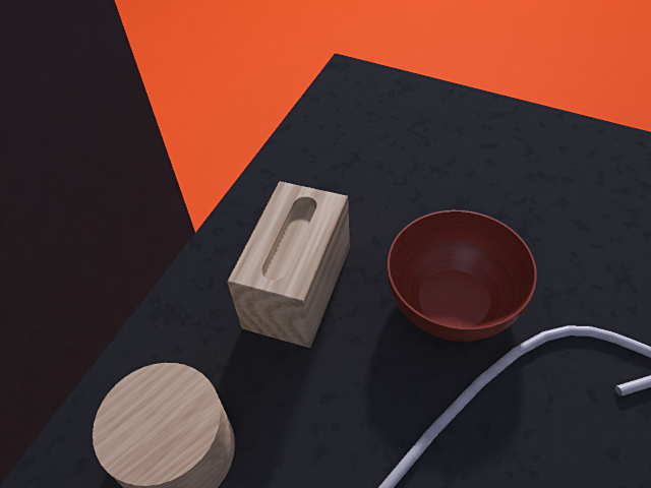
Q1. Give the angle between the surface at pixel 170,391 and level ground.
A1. Roughly 0°.

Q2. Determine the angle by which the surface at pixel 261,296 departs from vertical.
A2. Roughly 1°.

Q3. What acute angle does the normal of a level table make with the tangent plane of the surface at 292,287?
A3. Roughly 90°.

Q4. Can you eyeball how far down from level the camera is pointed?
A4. Roughly 52°.

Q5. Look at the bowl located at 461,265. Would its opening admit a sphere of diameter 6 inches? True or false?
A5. False.

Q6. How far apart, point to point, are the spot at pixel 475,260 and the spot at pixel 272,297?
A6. Roughly 5 inches.

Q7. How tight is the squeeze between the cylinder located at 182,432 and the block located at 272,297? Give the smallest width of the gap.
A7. Roughly 2 inches.

